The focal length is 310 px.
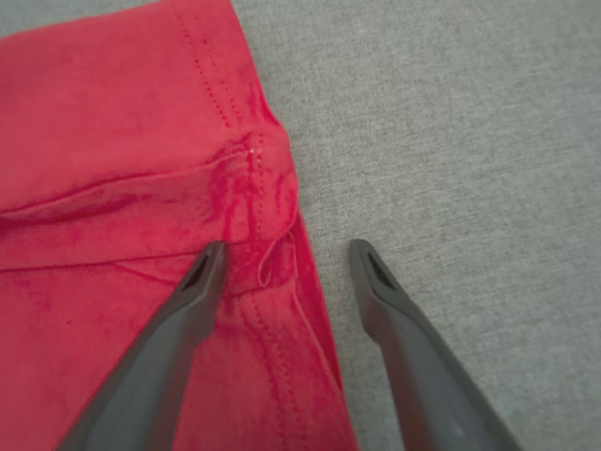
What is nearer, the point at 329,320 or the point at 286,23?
the point at 329,320

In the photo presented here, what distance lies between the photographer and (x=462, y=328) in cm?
9.6

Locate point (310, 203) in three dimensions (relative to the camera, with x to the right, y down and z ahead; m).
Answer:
(0.003, -0.007, 0.104)

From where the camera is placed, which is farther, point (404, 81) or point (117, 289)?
point (404, 81)

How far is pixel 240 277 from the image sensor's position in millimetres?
96

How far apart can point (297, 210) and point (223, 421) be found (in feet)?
0.218

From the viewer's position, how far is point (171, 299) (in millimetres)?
77

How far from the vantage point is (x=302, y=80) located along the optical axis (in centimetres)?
11.7

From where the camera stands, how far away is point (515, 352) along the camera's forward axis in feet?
0.313

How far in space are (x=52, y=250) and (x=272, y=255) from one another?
0.235 ft

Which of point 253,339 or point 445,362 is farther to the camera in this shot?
point 253,339

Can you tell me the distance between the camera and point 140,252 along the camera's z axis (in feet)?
0.315

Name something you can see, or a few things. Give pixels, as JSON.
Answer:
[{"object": "loose thread", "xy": [266, 267]}]

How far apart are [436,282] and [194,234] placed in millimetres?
78

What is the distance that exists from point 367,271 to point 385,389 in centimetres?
3.5

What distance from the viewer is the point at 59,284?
0.095 m

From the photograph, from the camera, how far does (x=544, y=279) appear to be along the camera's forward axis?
0.332ft

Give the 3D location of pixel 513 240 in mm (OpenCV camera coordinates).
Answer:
(68, 5, 104)
